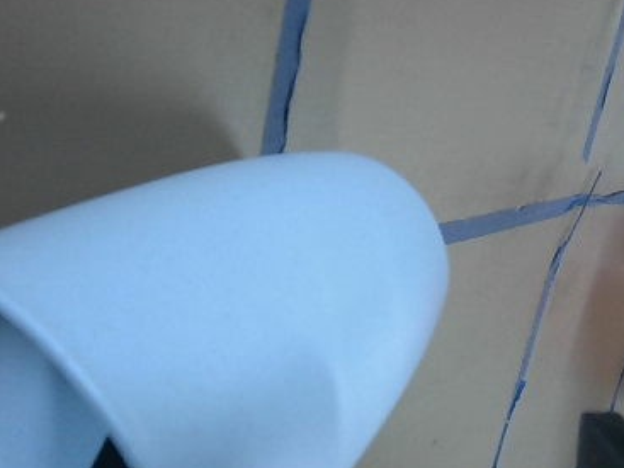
Input: What's the distance from my viewpoint to the surface at x=612, y=378 in millimeters? A rough figure will do. Tell me briefly.
Output: Looks like 621 millimetres.
Input: Need the closer of the surface at x=356, y=336 and the surface at x=544, y=188 to the camera. Tell me briefly.
Output: The surface at x=356, y=336, by the look of it.
Input: From the camera, how far is the surface at x=192, y=133 in millimeters? A rough figure will do. Tell me briefly.
Output: Looks like 192 millimetres.
Input: The surface at x=216, y=310 closer than the surface at x=143, y=85? Return a boolean.
Output: true
Input: Could you estimate how far the surface at x=242, y=359 is from the camera in millimeters? A rough figure will do. Tell me briefly.
Output: Depth: 128 millimetres.
